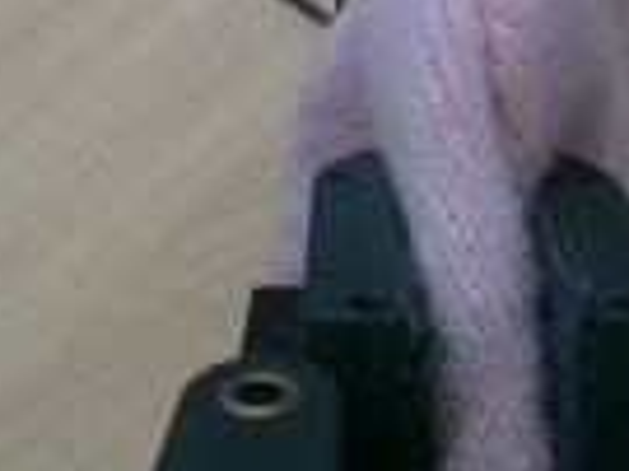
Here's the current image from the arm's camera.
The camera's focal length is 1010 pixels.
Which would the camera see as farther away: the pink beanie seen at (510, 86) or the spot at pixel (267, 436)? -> The pink beanie seen at (510, 86) lies farther out.
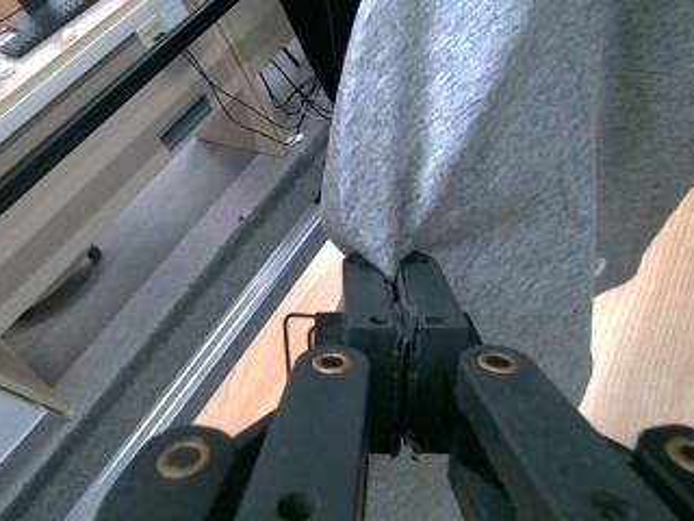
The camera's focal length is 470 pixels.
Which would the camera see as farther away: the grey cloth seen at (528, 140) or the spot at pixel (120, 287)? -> The spot at pixel (120, 287) lies farther out.
